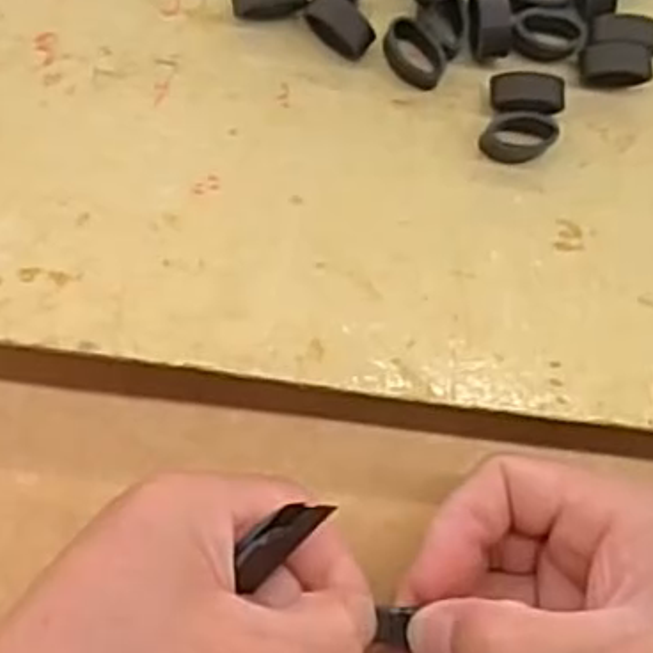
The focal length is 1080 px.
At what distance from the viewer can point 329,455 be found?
0.330 m

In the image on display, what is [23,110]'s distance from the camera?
311 millimetres

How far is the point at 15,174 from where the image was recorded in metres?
0.305

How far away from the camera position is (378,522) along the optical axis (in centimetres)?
32.8

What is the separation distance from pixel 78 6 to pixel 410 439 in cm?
16.7

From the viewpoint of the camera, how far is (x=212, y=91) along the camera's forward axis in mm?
323

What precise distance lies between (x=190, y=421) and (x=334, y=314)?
55mm

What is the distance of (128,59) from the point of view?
0.321m

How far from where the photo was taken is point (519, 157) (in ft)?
1.083

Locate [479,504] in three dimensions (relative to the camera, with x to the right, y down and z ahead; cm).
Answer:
(4.1, 4.8, 29.8)

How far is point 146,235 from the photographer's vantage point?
1.005ft

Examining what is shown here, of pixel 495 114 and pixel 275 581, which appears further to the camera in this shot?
pixel 495 114

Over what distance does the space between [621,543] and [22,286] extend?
17.2 centimetres

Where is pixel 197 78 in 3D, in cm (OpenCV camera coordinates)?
(-3.9, -7.5, 32.3)

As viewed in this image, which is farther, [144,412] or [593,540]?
[144,412]

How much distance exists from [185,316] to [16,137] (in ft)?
0.243

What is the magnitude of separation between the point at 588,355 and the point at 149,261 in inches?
5.09

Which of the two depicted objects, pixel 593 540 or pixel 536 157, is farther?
pixel 536 157

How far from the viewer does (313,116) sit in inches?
12.87

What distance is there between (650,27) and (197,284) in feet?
0.526

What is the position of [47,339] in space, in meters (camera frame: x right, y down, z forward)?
(-0.077, 0.004, 0.292)
